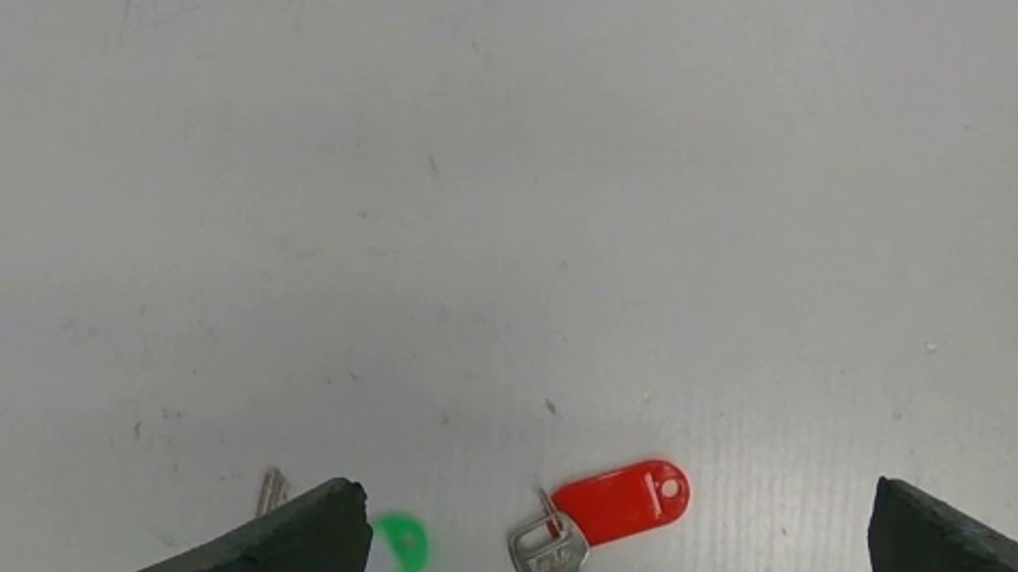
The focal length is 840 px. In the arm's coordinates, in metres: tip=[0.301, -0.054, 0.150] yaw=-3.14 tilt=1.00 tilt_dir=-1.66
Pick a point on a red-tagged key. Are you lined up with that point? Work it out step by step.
Red-tagged key: pixel (646, 495)
Going straight down, the gripper lands at: (574, 490)
Offset right in the image ~ 0.023 m
Offset up in the image ~ -0.002 m
Image right, in the arm's axes = (cos(yaw), sin(yaw)) = (cos(-3.14), sin(-3.14)) = (-1.000, -0.002)
Image up, in the arm's axes = (-sin(yaw), cos(yaw)) = (0.002, -1.000)
Move = offset right * image right + offset up * image up = 0.023 * (-1.000, -0.002) + (-0.002) * (0.002, -1.000) = (-0.023, 0.002) m
New position = tip + move = (0.301, -0.054) + (-0.023, 0.002) = (0.278, -0.052) m
Length of the move = sqrt((-0.023)**2 + 0.002**2) = 0.023 m
Lined up (within 0.02 m)? 0.023 >= 0.02, so no
